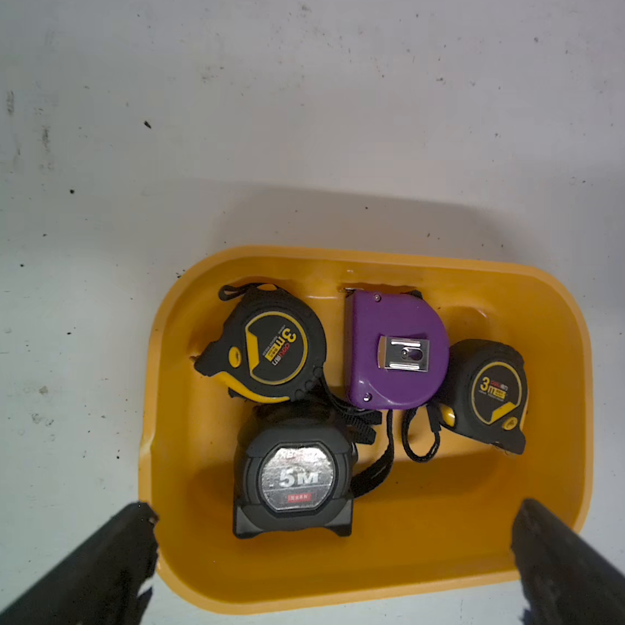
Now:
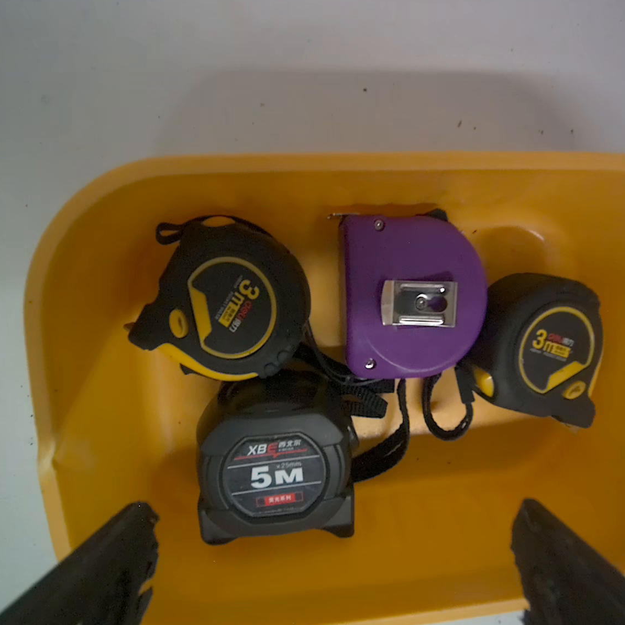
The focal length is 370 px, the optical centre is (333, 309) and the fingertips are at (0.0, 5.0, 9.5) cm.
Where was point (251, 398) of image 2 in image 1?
[283, 415]
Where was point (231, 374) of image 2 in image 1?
[269, 396]
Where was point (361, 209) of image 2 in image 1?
[364, 286]
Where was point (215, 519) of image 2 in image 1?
[248, 513]
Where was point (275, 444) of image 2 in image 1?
[300, 451]
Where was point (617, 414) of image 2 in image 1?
[539, 447]
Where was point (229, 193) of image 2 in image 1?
[279, 269]
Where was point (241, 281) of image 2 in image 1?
[283, 329]
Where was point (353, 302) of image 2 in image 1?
[357, 350]
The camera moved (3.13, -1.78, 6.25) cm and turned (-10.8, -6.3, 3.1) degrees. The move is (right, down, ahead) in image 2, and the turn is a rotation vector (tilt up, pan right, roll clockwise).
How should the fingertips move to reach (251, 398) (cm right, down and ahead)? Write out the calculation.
Same point in image 1: (283, 415)
Lens distortion: small
Without the rotation = (283, 415) rotated by (10.8, 6.3, -3.1) degrees = (329, 343)
Shift in x = 329 - 251 = 78 px
Pixels from centre = 329 - 333 = -4 px
Depth = (focal length · move right - pixels from centre · move ahead) / shift = (370 · 3.13 - (-4) · 6.25) / 78 = (1158.1 - (-25)) / 78 = 1183.1 / 78 = 15.2 cm
Right of the camera ≈ -3.4 cm
Down from the camera ≈ 3.4 cm
Offset = (right, down, depth) - fingertips = (-3.4, 3.4, 15.2) - (0.0, 5.0, 9.5) = (-3.4, -1.6, 5.7) cm
Is that point where the fingertips would close? no
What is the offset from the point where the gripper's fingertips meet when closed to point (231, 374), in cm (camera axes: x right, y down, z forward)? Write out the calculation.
Same point in image 1: (269, 396)
Lens distortion: small
Without the rotation = (269, 396) rotated by (10.8, 6.3, -3.1) degrees = (314, 326)
Shift in x = 314 - 231 = 83 px
Pixels from centre = 314 - 333 = -19 px
Depth = (focal length · move right - pixels from centre · move ahead) / shift = (370 · 3.13 - (-19) · 6.25) / 83 = (1158.1 - (-118.75)) / 83 = 1276.85 / 83 = 15.4 cm
Right of the camera ≈ -4.3 cm
Down from the camera ≈ 2.5 cm
Offset = (right, down, depth) - fingertips = (-4.3, 2.5, 15.4) - (0.0, 5.0, 9.5) = (-4.3, -2.5, 5.9) cm
Is that point where the fingertips would close? no
